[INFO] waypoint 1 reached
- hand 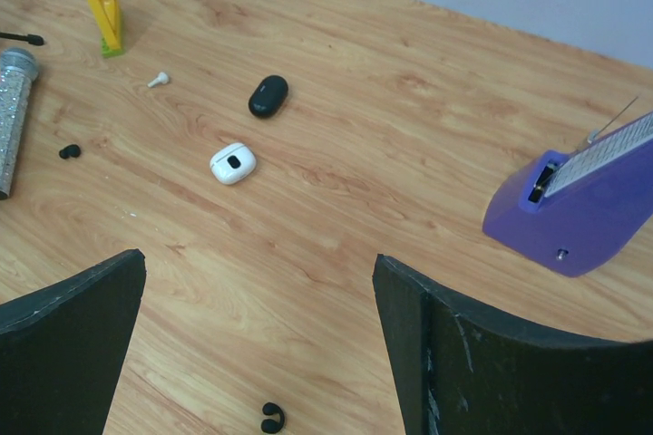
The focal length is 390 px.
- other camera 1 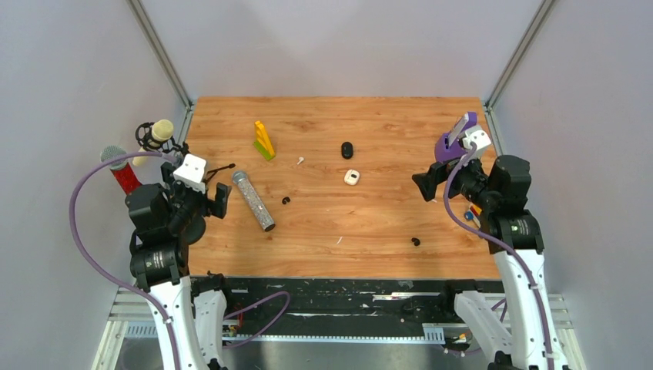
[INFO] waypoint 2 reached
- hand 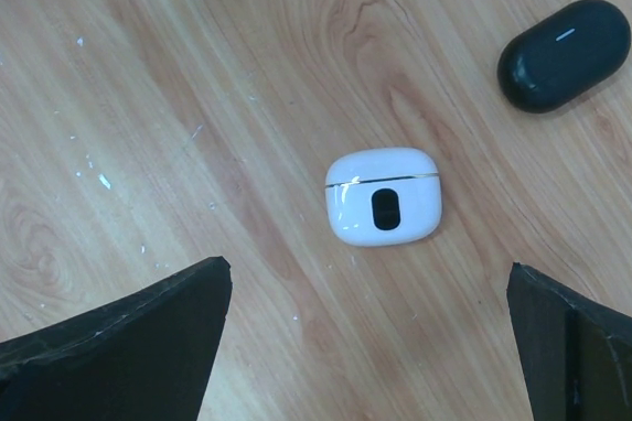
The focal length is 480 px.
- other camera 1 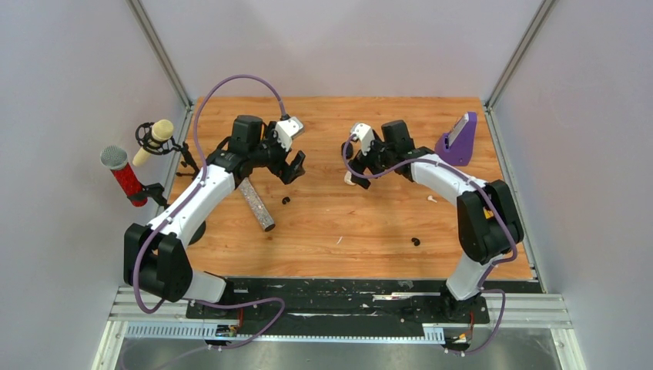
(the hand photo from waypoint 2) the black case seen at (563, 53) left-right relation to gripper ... right
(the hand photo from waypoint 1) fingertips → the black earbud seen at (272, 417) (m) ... 0.286
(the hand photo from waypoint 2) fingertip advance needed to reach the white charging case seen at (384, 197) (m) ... 0.061
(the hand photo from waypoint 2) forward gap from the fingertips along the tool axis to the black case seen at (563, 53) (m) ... 0.114
